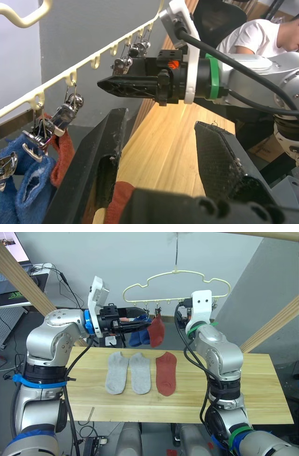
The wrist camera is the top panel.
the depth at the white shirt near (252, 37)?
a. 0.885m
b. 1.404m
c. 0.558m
a.
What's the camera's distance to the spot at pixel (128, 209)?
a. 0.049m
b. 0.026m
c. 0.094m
a.
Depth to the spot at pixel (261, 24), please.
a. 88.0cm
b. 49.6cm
a.
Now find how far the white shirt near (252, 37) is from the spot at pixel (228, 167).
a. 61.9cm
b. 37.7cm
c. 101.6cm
c.
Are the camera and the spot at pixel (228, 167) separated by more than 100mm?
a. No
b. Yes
a.
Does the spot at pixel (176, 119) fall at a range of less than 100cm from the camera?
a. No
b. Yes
b.
